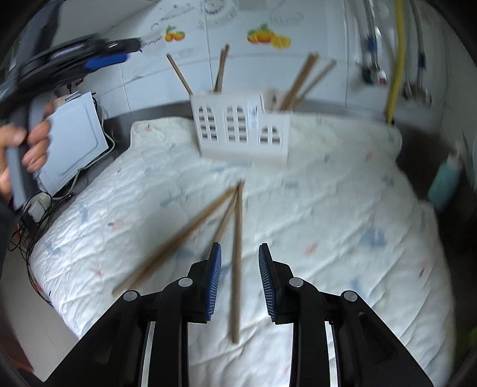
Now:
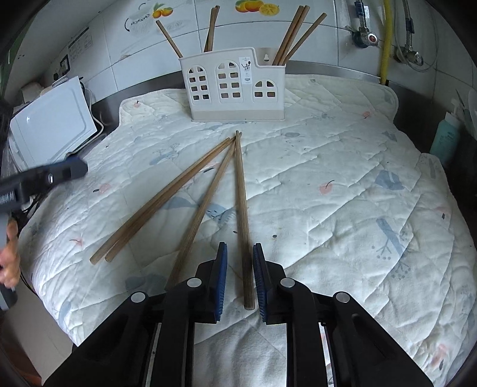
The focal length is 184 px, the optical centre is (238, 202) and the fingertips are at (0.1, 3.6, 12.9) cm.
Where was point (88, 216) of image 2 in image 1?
[104, 249]
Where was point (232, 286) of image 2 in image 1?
[225, 326]
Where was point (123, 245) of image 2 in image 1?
[140, 285]
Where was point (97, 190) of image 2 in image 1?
[112, 224]
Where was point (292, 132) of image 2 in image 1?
[292, 183]
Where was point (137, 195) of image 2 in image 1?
[149, 237]
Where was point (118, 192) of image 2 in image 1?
[132, 231]
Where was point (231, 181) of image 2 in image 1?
[231, 237]
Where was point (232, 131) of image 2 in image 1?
[236, 177]
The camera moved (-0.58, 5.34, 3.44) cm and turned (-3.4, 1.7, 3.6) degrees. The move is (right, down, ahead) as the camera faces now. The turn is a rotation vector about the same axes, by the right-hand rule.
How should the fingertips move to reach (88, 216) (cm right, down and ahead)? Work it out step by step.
Same point in image 1: (104, 249)
Lens distortion: too large to triangulate
Depth ≈ 18.3 cm
Right of the camera ≈ -19.9 cm
Down from the camera ≈ 1.8 cm
Offset = (right, down, depth) − fingertips = (-19.9, 1.8, 18.3) − (0.1, 3.6, 12.9) = (-20.0, -1.8, 5.4) cm
Between the fingers? no
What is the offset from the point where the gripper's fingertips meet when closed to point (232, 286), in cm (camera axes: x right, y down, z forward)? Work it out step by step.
Same point in image 1: (225, 326)
Lens distortion: too large to triangulate
Depth ≈ 11.7 cm
Right of the camera ≈ -0.3 cm
Down from the camera ≈ 5.8 cm
Offset = (right, down, depth) − fingertips = (-0.3, 5.8, 11.7) − (0.1, 3.6, 12.9) = (-0.4, 2.2, -1.2) cm
Between the fingers? maybe
